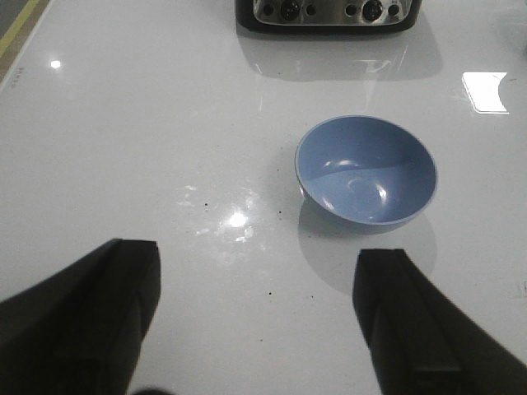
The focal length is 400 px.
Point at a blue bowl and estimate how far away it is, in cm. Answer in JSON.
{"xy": [366, 169], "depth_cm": 45.0}
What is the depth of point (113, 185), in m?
0.441
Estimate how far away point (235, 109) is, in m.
0.514
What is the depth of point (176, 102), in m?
0.521
